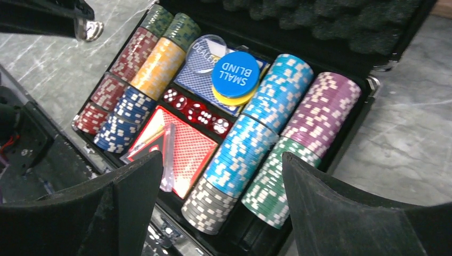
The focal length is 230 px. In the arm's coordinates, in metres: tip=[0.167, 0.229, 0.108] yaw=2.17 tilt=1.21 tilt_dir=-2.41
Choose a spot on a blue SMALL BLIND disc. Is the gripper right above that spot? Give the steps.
Blue SMALL BLIND disc: at (236, 69)
Spot straight below the gripper: (247, 168)
Offset right in the image: about -0.009 m
Offset up in the image: about 0.099 m
Image right, in the arm's axes = (cos(yaw), sin(yaw)) = (cos(2.17), sin(2.17)) = (-0.564, 0.826)
Image up, in the arm's axes = (-sin(yaw), cos(yaw)) = (-0.826, -0.564)
Move = offset right * image right + offset up * image up = -0.009 * (-0.564, 0.826) + 0.099 * (-0.826, -0.564) = (-0.077, -0.063) m
New position = tip + move = (0.167, 0.229) + (-0.077, -0.063) = (0.090, 0.166) m
Distance to move = sqrt((-0.077)^2 + (-0.063)^2) = 0.099 m
Lined up (within 0.02 m)? 0.099 >= 0.02, so no
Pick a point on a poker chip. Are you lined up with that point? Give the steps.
Poker chip: at (333, 94)
Spot straight below the gripper: (247, 168)
Offset right in the image: about 0.077 m
Offset up in the image: about 0.055 m
Image right, in the arm's axes = (cos(yaw), sin(yaw)) = (cos(2.17), sin(2.17)) = (-0.564, 0.826)
Image up, in the arm's axes = (-sin(yaw), cos(yaw)) = (-0.826, -0.564)
Move = offset right * image right + offset up * image up = 0.077 * (-0.564, 0.826) + 0.055 * (-0.826, -0.564) = (-0.089, 0.033) m
New position = tip + move = (0.167, 0.229) + (-0.089, 0.033) = (0.078, 0.262) m
Distance to move = sqrt((-0.089)^2 + 0.033^2) = 0.095 m
Lined up (within 0.02 m)? 0.095 >= 0.02, so no
